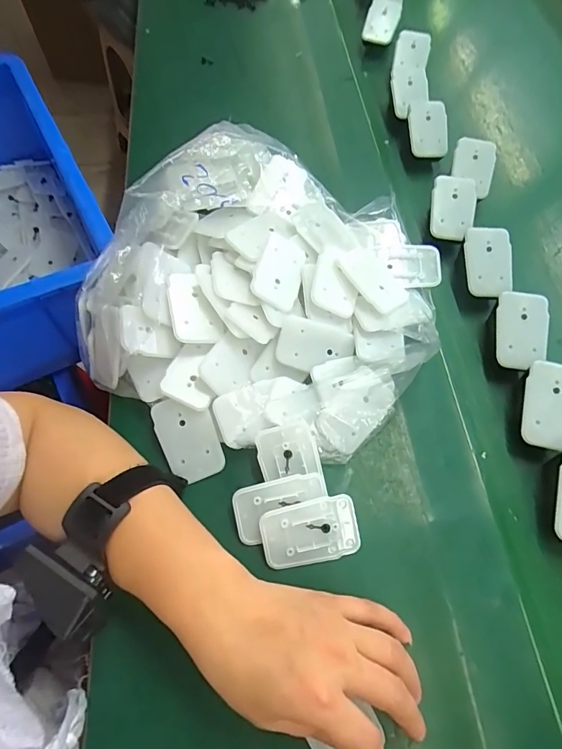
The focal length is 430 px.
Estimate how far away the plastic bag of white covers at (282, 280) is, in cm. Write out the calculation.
Edge pixels: (77, 307), (434, 307)
True span ≈ 31.0 cm
Span in pixels = 434 - 77 = 357 px
Depth = focal length · true span / span in pixels = 430 · 31.0 / 357 = 37.3 cm
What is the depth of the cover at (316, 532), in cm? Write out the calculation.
Edge pixels: (262, 542), (357, 524)
True span ≈ 7.1 cm
Span in pixels = √((357 - 262)² + (542 - 524)²) = 97 px
Depth = focal length · true span / span in pixels = 430 · 7.1 / 97 = 31.5 cm
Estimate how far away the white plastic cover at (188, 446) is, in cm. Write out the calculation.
Edge pixels: (165, 399), (195, 482)
True span ≈ 7.1 cm
Span in pixels = √((195 - 165)² + (482 - 399)²) = 88 px
Depth = focal length · true span / span in pixels = 430 · 7.1 / 88 = 34.7 cm
